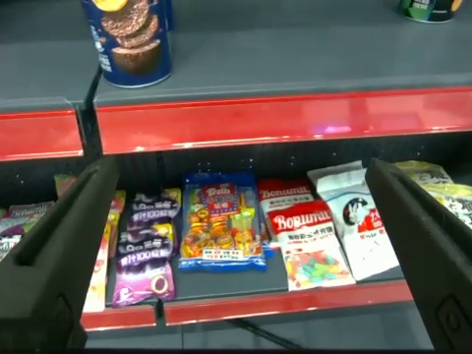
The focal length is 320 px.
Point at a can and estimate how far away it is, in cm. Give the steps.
Pixel: (127, 21)
Edges: (96, 45), (167, 38)
Apparent size = √((167 − 96)² + (45 − 38)²) = 71 px
Physical size ≈ 6.0 cm
Distance = focal length × physical size ÷ apparent size = 320 × 6.0 ÷ 71 = 27.0 cm
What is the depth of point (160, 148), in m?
0.282
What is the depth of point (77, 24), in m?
0.396
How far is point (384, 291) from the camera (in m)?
0.604
